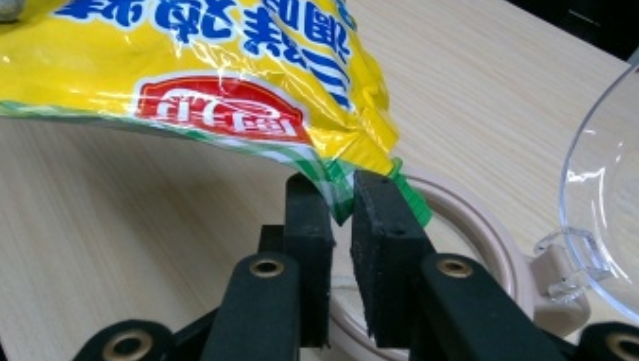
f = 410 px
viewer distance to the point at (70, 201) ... 22.8 centimeters.
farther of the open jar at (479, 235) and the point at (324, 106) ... The open jar at (479, 235).
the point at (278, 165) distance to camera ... 27.6 centimeters.
